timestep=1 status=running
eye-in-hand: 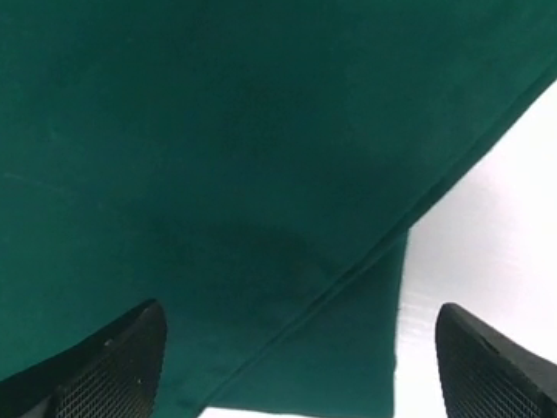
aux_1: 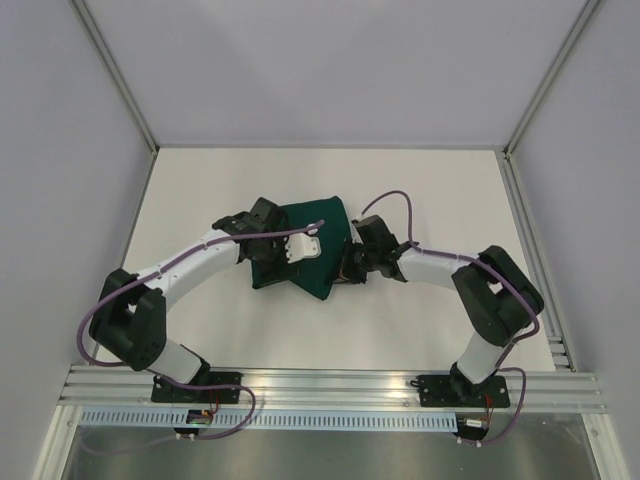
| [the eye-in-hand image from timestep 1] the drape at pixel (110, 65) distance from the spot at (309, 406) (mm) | 151 |
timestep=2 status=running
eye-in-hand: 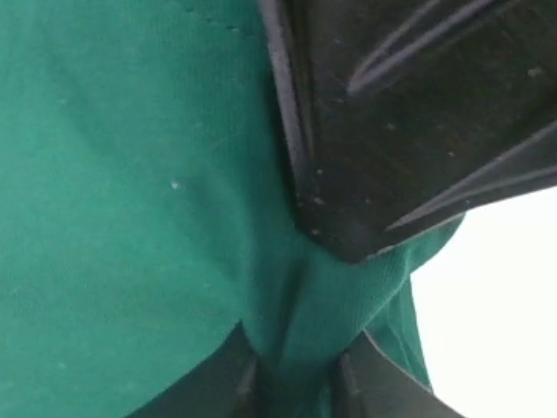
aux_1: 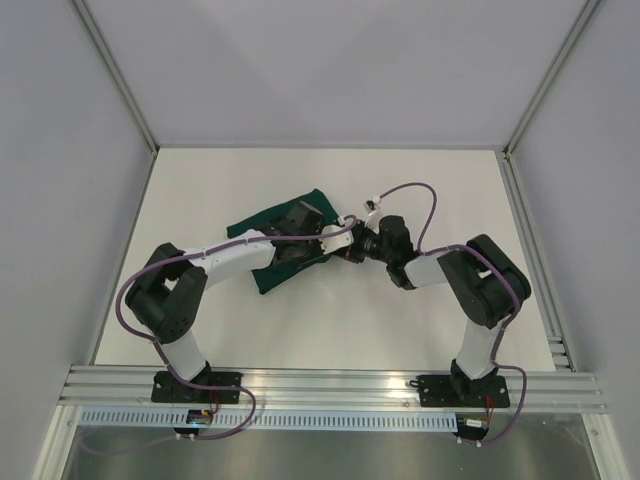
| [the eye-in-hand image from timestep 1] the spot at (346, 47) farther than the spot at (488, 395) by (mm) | 65 |
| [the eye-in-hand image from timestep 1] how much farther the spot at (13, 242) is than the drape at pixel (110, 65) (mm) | 33 |
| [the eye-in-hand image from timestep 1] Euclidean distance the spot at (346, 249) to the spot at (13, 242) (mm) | 120 |
